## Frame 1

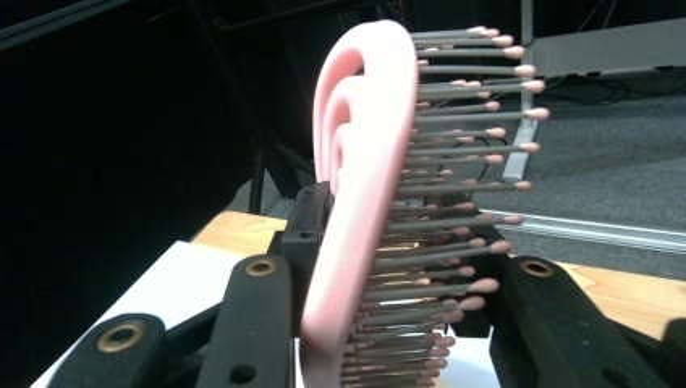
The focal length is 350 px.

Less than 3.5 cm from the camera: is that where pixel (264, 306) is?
No.
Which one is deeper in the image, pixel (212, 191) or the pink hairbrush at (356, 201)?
pixel (212, 191)
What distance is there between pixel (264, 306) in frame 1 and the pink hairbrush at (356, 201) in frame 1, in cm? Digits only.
2.5
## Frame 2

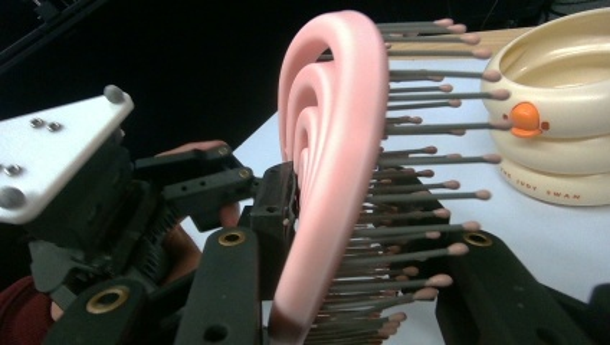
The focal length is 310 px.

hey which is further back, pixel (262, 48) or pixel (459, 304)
pixel (262, 48)
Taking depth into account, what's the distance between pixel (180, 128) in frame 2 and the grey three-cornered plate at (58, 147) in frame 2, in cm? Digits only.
100.6
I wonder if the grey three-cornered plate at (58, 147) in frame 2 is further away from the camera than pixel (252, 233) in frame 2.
Yes.
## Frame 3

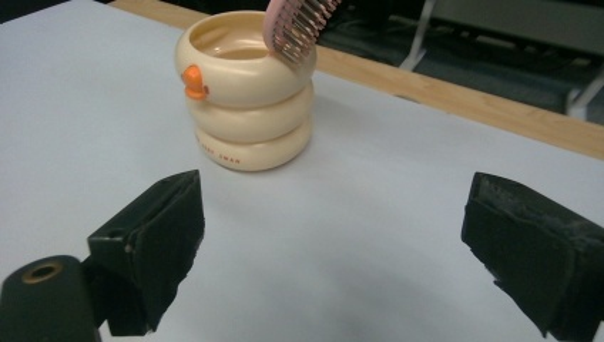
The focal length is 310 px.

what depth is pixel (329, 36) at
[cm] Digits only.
174.9
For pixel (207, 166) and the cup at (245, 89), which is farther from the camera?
pixel (207, 166)
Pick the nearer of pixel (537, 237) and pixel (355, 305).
pixel (537, 237)
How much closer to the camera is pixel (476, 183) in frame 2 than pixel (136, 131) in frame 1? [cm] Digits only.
84.8
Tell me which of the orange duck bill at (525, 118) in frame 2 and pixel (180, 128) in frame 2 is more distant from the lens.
pixel (180, 128) in frame 2
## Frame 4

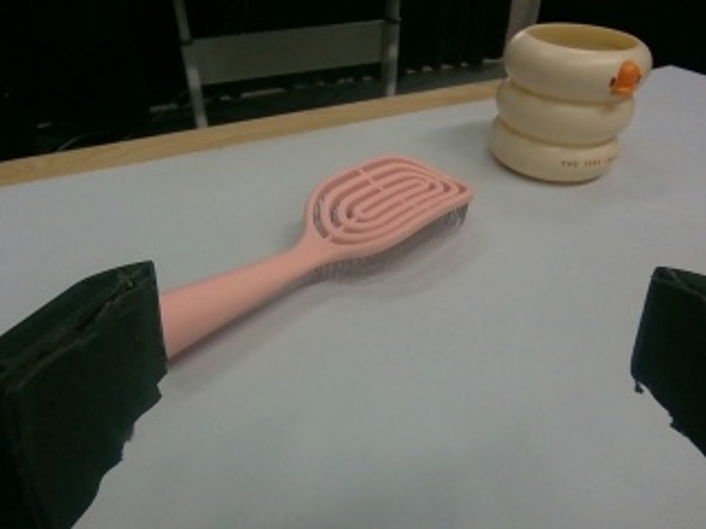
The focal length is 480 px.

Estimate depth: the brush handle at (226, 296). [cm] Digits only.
23.0
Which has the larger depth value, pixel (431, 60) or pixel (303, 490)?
pixel (431, 60)
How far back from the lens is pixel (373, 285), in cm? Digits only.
27.7
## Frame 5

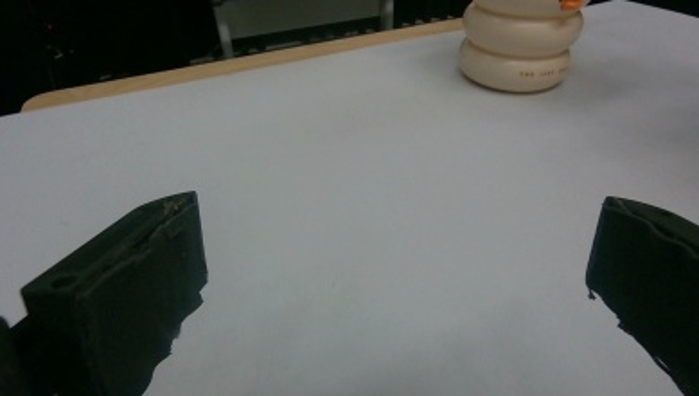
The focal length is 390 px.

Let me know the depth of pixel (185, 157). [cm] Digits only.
28.2
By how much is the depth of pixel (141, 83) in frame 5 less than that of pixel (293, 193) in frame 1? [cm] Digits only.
120.5
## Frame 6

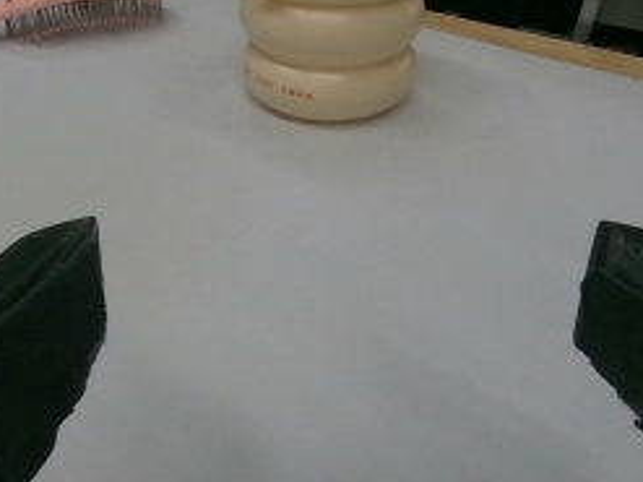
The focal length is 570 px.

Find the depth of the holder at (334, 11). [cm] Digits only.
27.2
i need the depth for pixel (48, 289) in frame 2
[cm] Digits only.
13.8
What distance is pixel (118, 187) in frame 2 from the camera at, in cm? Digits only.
15.8
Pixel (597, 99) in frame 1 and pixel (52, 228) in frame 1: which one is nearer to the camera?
pixel (52, 228) in frame 1
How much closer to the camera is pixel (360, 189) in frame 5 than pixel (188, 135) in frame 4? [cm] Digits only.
22.7
